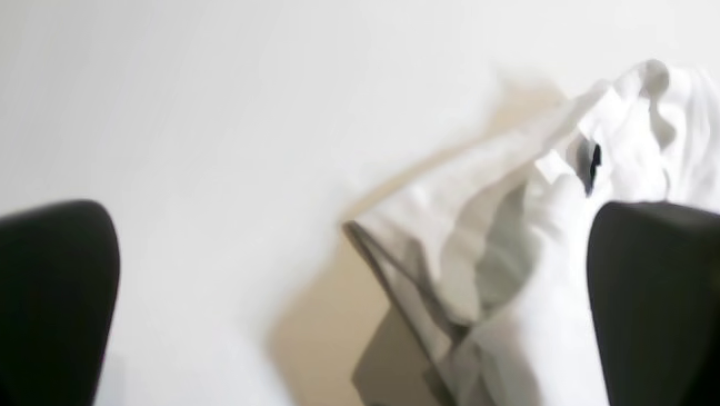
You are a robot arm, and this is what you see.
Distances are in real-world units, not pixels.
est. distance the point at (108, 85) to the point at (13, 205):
5.3 cm
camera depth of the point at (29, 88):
19.8 cm
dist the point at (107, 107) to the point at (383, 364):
14.1 cm
